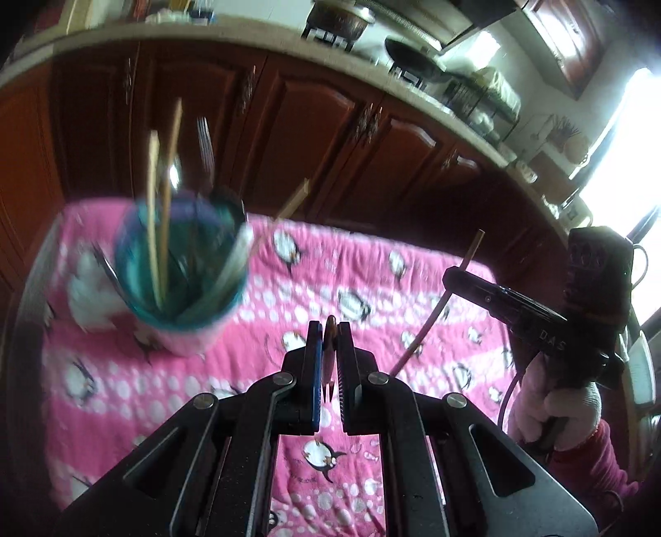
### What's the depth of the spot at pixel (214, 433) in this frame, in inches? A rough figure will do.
Roughly 2 in

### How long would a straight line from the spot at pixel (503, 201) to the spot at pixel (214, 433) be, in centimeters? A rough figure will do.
Roughly 139 cm

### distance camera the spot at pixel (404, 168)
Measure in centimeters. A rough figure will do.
Roughly 97 cm

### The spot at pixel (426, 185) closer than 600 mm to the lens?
No

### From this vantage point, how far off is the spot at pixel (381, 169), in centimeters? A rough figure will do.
Roughly 96 cm

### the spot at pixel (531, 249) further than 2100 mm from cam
No

